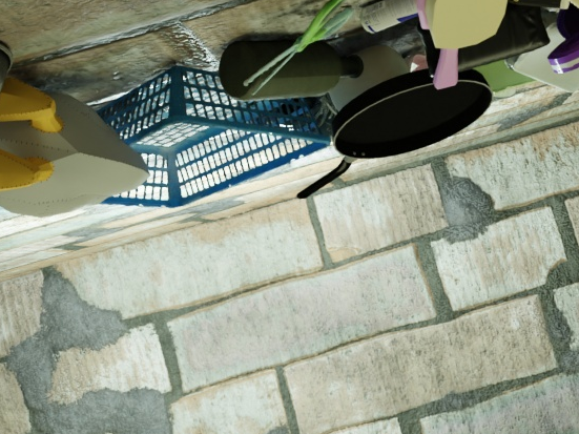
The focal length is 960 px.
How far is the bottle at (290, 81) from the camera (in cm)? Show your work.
Edge pixels: (218, 71), (362, 64)
Real size: about 17.9 cm
Size in the image = sqrt((362 - 218)^2 + (71 - 64)^2) = 144 px
Depth = focal length * real size / size in the image = 960 * 17.9 / 144 = 119.3 cm
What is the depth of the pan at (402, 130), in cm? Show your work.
Edge pixels: (298, 192), (481, 115)
Real size: about 27.6 cm
Size in the image = sqrt((481 - 298)^2 + (192 - 115)^2) = 199 px
Depth = focal length * real size / size in the image = 960 * 27.6 / 199 = 133.1 cm
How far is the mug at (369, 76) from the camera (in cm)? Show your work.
Edge pixels: (327, 97), (400, 55)
Real size: about 11.8 cm
Size in the image = sqrt((400 - 327)^2 + (97 - 55)^2) = 84 px
Depth = focal length * real size / size in the image = 960 * 11.8 / 84 = 134.9 cm
